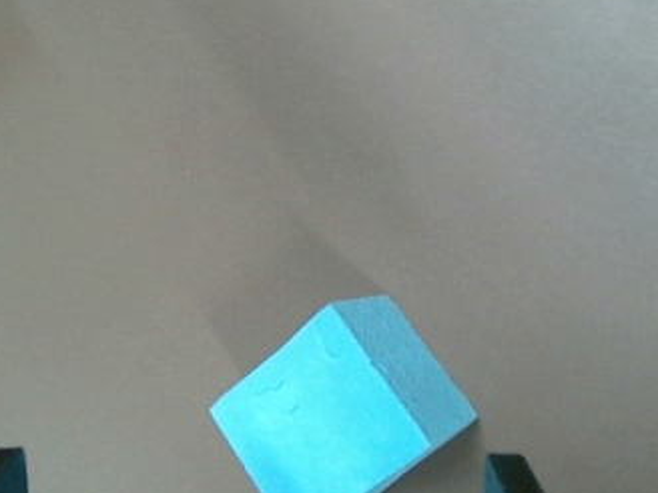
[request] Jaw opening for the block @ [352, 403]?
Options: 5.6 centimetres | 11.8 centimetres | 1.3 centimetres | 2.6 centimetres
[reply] 5.6 centimetres
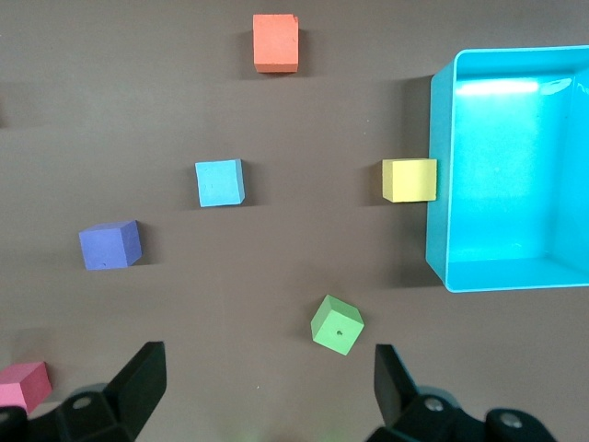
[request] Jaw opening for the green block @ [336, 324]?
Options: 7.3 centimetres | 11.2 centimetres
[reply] 7.3 centimetres
